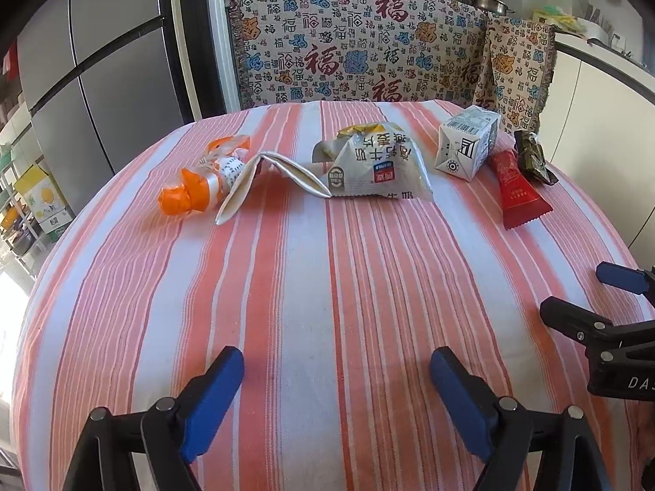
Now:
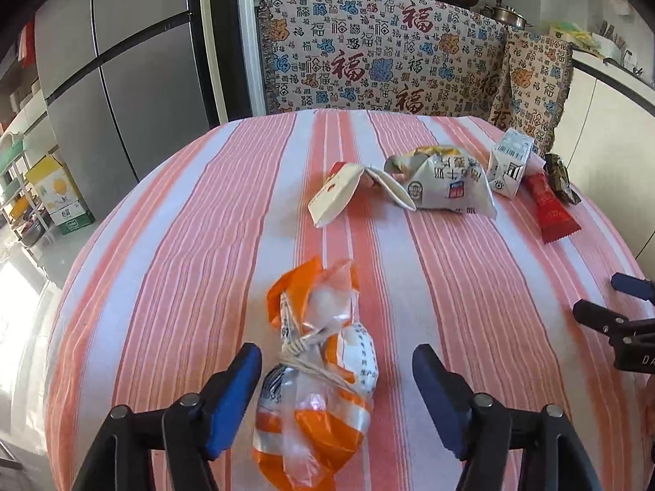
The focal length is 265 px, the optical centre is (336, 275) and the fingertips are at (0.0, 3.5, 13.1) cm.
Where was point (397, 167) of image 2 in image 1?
[327, 154]
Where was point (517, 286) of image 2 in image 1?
[459, 283]
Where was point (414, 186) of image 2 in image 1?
[334, 172]
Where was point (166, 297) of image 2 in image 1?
[96, 301]
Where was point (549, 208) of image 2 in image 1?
[512, 187]
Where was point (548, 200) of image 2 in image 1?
[512, 178]
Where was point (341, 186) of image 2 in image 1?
[241, 178]
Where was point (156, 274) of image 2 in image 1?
[90, 280]
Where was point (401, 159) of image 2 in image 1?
[327, 144]
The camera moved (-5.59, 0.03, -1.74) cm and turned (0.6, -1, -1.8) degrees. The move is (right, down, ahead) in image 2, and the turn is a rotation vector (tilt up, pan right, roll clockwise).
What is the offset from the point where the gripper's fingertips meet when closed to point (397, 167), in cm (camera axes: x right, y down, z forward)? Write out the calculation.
Match in image 1: (327, 154)
Lens distortion: too large to triangulate
Depth by eye ≈ 22.0 cm
Right of the camera ≈ 5.5 cm
Down from the camera ≈ -9.7 cm
From the fingertips = (right, down, depth) − fingertips = (5.5, -9.7, 22.0) − (0.0, 3.5, 13.1) = (5.5, -13.2, 8.9) cm
Would the fingertips close on that exact spot? no
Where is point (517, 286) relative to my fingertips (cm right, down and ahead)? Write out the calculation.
Match in image 1: (459, 283)
Lens distortion: too large to triangulate
Depth by eye ≈ 15.6 cm
Right of the camera ≈ 12.9 cm
Down from the camera ≈ 0.8 cm
From the fingertips = (right, down, depth) − fingertips = (12.9, 0.8, 15.6) − (0.0, 3.5, 13.1) = (12.9, -2.7, 2.5) cm
Would the fingertips close on that exact spot? no
